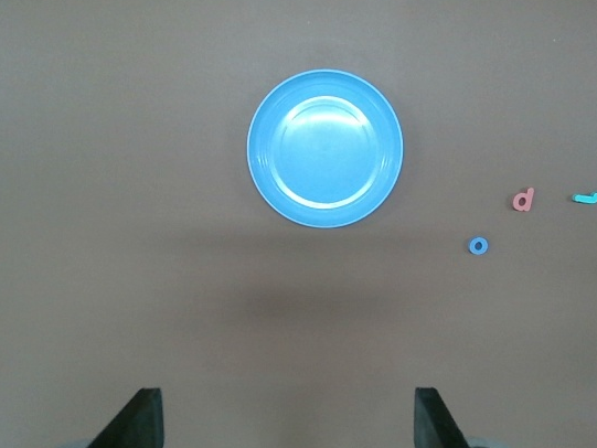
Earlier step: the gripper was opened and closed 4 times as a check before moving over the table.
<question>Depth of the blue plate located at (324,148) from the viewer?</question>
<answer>0.562m</answer>
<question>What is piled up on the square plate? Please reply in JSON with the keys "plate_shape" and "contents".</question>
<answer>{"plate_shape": "round, not square", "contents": "nothing, the plate is empty"}</answer>
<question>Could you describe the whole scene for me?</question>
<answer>A round blue plate sits in the upper middle of a plain grey-brown surface. Off to the right are a few small colourful letter-shaped pieces, one of them cut off by the edge of the photo. Two dark gripper fingers poke in at the bottom.</answer>
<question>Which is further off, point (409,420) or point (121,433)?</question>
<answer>point (409,420)</answer>
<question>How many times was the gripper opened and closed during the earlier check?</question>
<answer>The gripper was opened and closed 4 times.</answer>
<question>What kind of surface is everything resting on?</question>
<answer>Everything rests on a plain, smooth, grey-brown surface.</answer>
